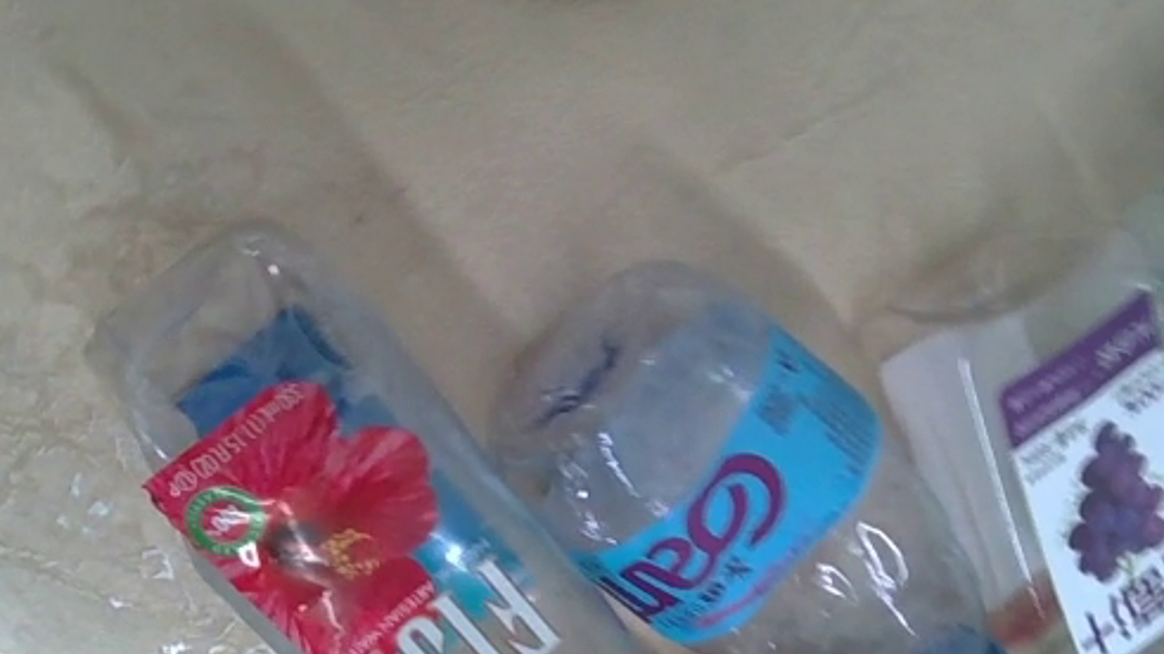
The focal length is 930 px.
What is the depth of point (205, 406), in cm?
15.0
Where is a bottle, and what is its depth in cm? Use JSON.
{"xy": [705, 465], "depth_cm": 18.4}
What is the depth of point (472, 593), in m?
0.17
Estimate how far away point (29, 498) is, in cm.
19.5
